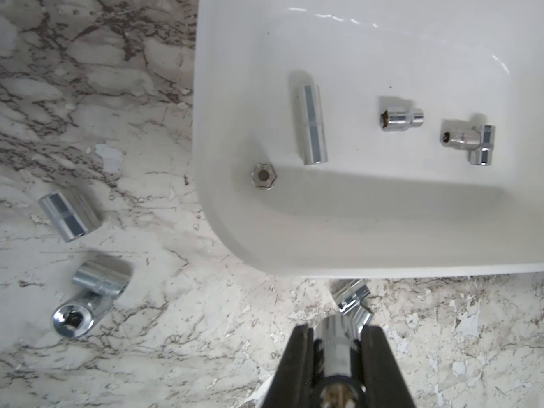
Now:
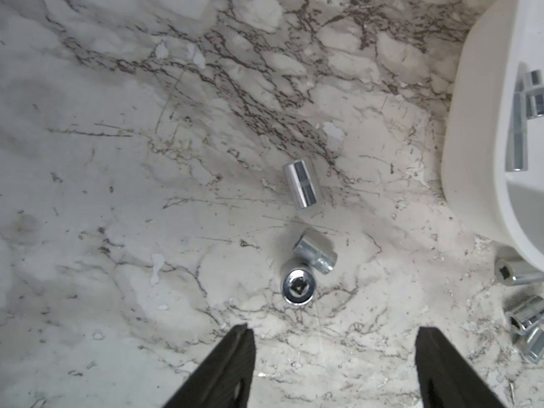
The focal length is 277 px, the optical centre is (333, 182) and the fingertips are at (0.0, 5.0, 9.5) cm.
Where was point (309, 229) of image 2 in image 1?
[99, 256]
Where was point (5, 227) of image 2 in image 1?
out of view
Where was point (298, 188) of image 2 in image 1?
[60, 220]
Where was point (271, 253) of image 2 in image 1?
[60, 287]
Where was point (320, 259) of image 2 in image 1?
[102, 286]
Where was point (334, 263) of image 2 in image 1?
[123, 287]
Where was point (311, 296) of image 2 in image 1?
[94, 325]
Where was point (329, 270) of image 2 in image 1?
[117, 294]
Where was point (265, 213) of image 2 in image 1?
[43, 249]
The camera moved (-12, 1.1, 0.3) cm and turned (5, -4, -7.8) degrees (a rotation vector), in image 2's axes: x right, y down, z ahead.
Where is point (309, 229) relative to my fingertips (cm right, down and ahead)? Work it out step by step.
Same point in image 1: (99, 256)
Lens distortion: small
Without the rotation = (99, 256) rotated by (-5, 4, 7.8) degrees = (117, 247)
Shift in x = 117 − 309 = -192 px
Pixels from centre = 117 − 333 = -216 px
Depth = (focal length × move right − pixels from centre × move ahead) ÷ shift = (277 × (-12) − (-216) × 0.3) ÷ (-192) = (-3324 − (-64.8)) ÷ (-192) = -3259.2 ÷ (-192) = 17.0 cm
Right of the camera ≈ -1.5 cm
Down from the camera ≈ 2.7 cm
Offset = (right, down, depth) − fingertips = (-1.5, 2.7, 17.0) − (0.0, 5.0, 9.5) = (-1.5, -2.3, 7.5) cm
Between the fingers? no
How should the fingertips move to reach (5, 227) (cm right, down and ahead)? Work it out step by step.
Same point in image 1: out of view, so can't triangulate
Depth by eye ≈ 14.2 cm
Right of the camera ≈ -16.9 cm
Down from the camera ≈ 2.1 cm
Offset = (right, down, depth) − fingertips = (-16.9, 2.1, 14.2) − (0.0, 5.0, 9.5) = (-16.9, -2.9, 4.7) cm
Between the fingers? no
